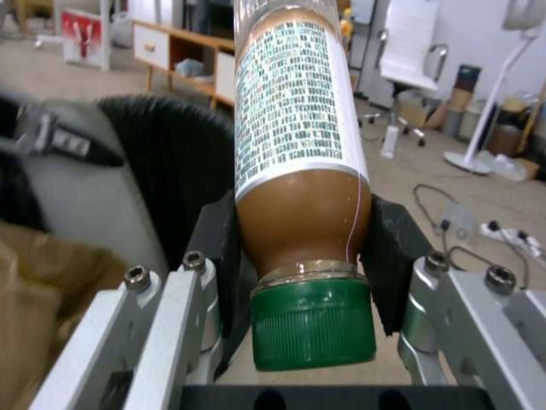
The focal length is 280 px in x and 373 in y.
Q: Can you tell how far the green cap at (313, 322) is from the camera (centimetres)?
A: 8.7 centimetres
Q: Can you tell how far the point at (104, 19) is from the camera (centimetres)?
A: 230.3 centimetres
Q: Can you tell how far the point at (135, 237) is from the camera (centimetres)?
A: 28.5 centimetres
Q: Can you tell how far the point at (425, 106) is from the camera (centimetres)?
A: 300.2 centimetres
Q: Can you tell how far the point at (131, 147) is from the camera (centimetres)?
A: 28.3 centimetres
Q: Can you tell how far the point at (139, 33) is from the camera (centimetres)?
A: 201.8 centimetres
